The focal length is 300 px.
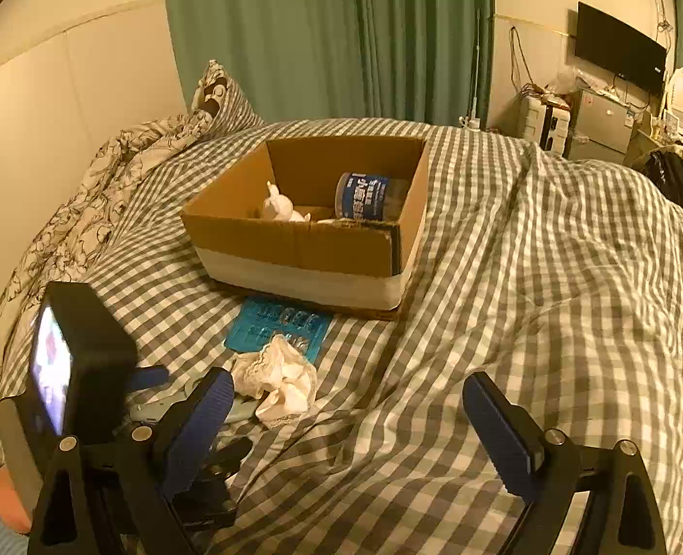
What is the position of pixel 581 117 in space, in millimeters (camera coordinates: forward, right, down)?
(1113, 1354, -938)

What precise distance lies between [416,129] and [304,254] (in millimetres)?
490

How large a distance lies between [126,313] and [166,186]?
0.995ft

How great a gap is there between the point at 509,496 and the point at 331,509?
3.78 inches

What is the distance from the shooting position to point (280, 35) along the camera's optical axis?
100.2 cm

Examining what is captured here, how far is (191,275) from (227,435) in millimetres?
188

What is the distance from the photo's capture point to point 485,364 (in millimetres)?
198

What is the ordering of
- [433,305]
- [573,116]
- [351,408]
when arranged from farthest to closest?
[573,116] → [433,305] → [351,408]

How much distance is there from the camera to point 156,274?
0.28 m

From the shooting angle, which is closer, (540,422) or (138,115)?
(540,422)

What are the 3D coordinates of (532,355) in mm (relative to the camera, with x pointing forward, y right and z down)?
(174, 133, 54)

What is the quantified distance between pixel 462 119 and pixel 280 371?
5.829ft

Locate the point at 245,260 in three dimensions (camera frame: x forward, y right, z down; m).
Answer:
(0.269, -0.089, -0.016)

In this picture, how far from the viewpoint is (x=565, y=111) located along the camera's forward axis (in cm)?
112.8

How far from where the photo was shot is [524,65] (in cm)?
134.8

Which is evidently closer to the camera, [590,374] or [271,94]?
[590,374]

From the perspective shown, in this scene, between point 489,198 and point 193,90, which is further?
point 193,90

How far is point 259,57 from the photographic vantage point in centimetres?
96.0

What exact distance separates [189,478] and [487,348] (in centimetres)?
21.9

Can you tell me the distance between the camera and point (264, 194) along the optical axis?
15.86 inches

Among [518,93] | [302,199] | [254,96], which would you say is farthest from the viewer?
[518,93]

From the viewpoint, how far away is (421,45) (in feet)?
5.26

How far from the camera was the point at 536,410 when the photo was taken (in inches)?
5.60
